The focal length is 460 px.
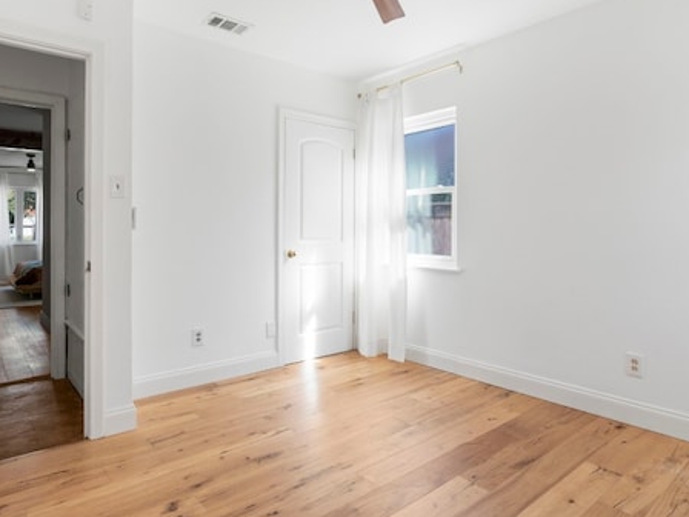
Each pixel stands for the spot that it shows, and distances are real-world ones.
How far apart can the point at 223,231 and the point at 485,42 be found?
93.9 inches

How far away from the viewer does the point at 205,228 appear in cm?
338

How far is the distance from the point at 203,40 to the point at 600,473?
3576 millimetres

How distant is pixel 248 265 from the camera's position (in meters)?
3.64

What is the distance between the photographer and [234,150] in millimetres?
3499

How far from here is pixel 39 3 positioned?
2.25 m

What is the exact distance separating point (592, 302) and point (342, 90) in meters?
2.72

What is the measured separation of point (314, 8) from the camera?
9.41ft

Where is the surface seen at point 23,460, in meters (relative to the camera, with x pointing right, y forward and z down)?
(-1.58, 2.27, 0.99)

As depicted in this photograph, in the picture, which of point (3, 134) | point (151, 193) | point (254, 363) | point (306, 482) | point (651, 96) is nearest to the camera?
point (306, 482)

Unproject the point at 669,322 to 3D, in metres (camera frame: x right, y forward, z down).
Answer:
(1.80, 2.65, 0.35)

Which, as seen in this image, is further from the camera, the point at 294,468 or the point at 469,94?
the point at 469,94

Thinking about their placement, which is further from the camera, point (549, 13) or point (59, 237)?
point (59, 237)

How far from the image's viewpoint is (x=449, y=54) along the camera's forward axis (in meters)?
3.58

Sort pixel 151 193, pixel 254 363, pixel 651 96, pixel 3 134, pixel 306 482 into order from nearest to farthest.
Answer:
pixel 306 482, pixel 651 96, pixel 151 193, pixel 254 363, pixel 3 134

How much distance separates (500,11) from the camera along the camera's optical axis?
115 inches

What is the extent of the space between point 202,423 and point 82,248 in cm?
142

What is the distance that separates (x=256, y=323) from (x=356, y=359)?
3.18ft

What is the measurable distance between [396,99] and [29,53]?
2.80 metres

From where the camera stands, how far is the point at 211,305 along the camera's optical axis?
345 centimetres

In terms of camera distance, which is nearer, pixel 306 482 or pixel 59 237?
pixel 306 482

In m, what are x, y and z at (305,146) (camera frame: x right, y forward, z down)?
(-0.34, 3.95, -0.96)

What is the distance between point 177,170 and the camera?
3207mm
